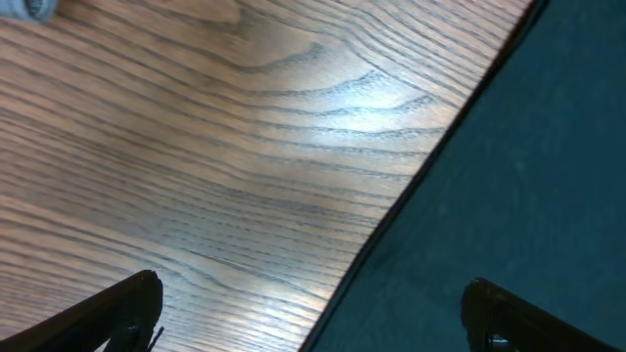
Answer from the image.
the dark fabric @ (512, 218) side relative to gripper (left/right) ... Right.
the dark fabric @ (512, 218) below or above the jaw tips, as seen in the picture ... Above.
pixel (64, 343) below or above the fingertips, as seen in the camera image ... Below.
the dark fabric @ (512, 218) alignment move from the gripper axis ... Right by 11.8 cm / down by 3.2 cm.
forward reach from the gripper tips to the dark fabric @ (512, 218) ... 8.7 cm.
